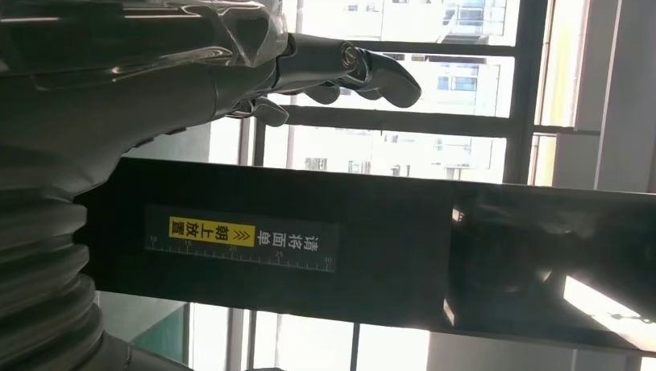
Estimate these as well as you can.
Checking: how far is point (271, 259) from my camera right now?
Answer: about 35 cm
Point (275, 214) from point (184, 278), distance?
Answer: about 12 cm
From this vantage point, how far off is point (534, 201)?
Answer: about 33 cm
